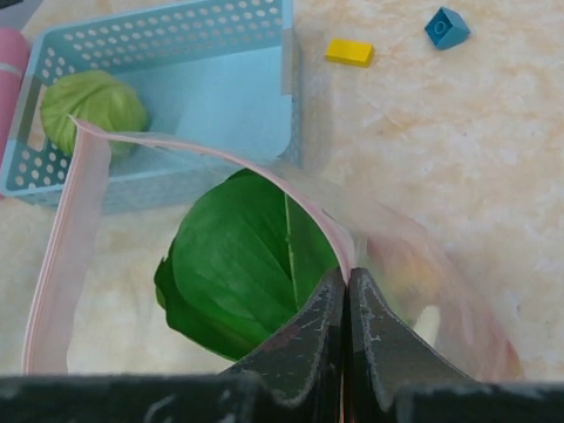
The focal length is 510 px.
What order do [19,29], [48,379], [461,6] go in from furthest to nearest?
[19,29] > [461,6] > [48,379]

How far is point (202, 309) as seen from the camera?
9.04 inches

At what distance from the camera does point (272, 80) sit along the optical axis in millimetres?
588

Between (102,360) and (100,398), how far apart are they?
0.528m

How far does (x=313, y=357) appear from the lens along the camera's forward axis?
0.273ft

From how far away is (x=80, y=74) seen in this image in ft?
1.847

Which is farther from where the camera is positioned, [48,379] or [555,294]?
[555,294]

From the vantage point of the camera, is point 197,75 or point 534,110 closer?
point 534,110

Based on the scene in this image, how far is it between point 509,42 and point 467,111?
99mm

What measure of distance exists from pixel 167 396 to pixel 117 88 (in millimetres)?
569

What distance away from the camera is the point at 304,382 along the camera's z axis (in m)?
0.071

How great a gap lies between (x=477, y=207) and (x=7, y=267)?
0.505 metres

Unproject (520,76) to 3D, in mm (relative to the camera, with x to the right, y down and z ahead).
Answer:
(247, -141, 495)

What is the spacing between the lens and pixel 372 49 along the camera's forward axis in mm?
553

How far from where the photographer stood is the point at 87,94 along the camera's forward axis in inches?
21.57

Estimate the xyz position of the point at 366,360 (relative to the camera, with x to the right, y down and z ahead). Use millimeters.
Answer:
(14, 24, 81)

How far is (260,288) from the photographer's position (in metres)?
0.224

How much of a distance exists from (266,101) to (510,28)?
281 millimetres

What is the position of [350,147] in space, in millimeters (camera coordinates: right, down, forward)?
(72, -67, 526)

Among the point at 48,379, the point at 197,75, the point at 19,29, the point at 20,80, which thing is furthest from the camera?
the point at 19,29

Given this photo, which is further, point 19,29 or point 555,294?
point 19,29

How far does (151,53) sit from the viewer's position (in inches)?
24.75

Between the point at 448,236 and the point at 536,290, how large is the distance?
91 millimetres
